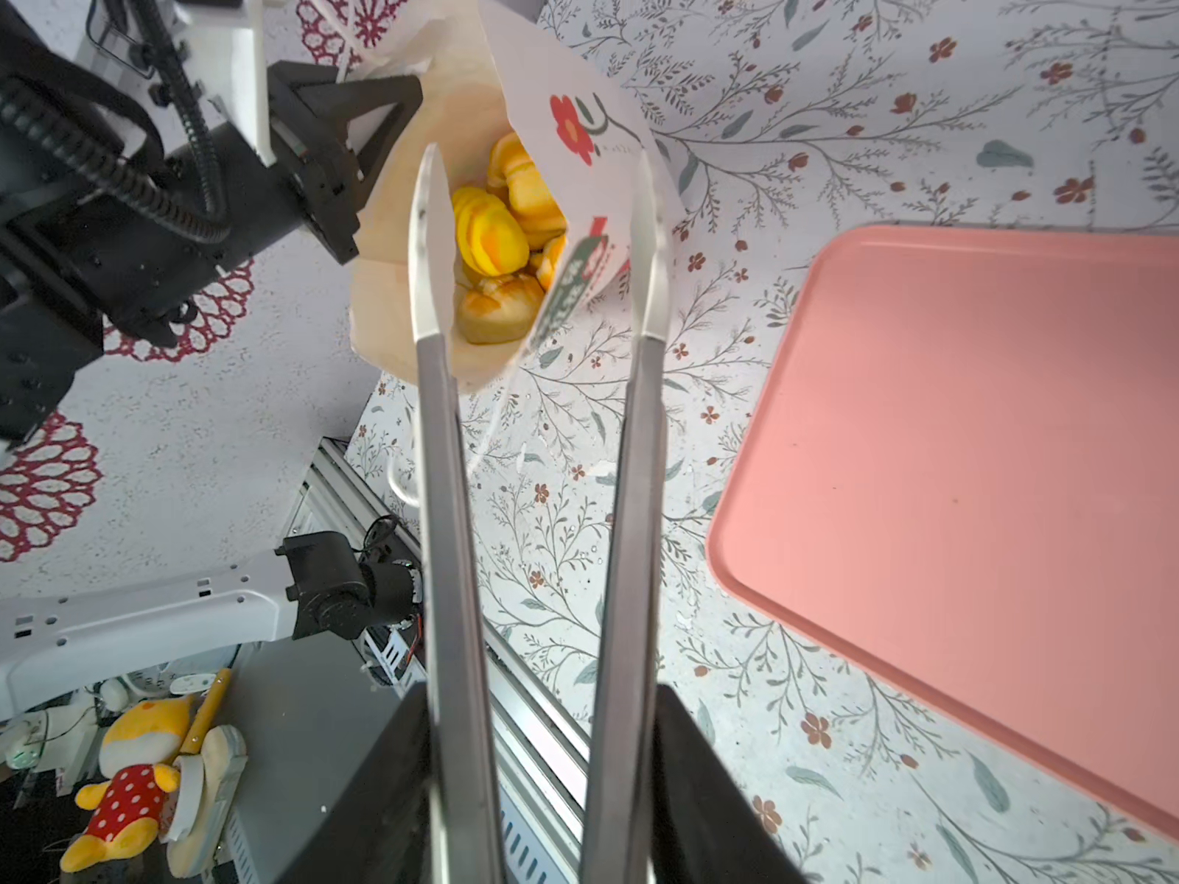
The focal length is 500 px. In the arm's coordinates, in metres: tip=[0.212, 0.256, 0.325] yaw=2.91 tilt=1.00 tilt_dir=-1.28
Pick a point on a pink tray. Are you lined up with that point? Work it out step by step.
Pink tray: at (987, 510)
Spot straight below the gripper: (538, 712)
Error right in the picture ≈ 0.099 m
Error up in the picture ≈ 0.072 m
Picture right, in the arm's axes = (cos(yaw), sin(yaw)) = (cos(2.91), sin(2.91)) = (-0.973, 0.230)
Picture up, in the arm's axes = (-sin(yaw), cos(yaw)) = (-0.230, -0.973)
Move = error right * picture right + error up * picture up = 0.099 * (-0.973, 0.230) + 0.072 * (-0.230, -0.973) = (-0.113, -0.047) m
Target = tip + move = (0.212, 0.256) + (-0.113, -0.047) = (0.099, 0.209) m
Length of the move = sqrt((-0.113)^2 + (-0.047)^2) = 0.122 m
Lined up (within 0.02 m)? 0.122 >= 0.02, so no
